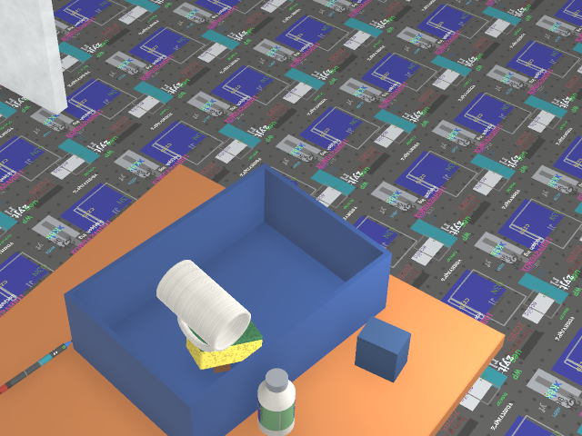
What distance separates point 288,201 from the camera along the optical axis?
1790 mm

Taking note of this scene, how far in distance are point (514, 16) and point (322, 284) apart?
187.8cm

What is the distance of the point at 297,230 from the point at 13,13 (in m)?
1.41

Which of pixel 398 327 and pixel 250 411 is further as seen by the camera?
pixel 398 327

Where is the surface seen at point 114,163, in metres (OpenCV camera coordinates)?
(-0.443, -0.136, 2.961)

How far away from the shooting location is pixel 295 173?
116.06 inches

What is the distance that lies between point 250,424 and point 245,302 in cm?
21.5

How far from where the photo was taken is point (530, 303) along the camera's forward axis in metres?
2.67

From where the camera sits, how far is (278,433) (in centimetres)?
159.1

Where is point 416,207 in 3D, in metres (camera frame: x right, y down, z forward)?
(0.306, -0.025, 2.873)

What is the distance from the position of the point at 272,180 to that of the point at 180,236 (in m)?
0.17

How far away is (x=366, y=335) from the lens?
163.9 cm

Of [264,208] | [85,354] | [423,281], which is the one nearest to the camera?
[85,354]

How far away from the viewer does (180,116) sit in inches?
121.72

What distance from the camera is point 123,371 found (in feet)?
5.23

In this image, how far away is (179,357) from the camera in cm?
168.4

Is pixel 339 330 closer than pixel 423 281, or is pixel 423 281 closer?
pixel 339 330

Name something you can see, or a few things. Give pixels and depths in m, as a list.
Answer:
- pen (34, 367): 1.661 m
- mug (203, 307): 1.529 m
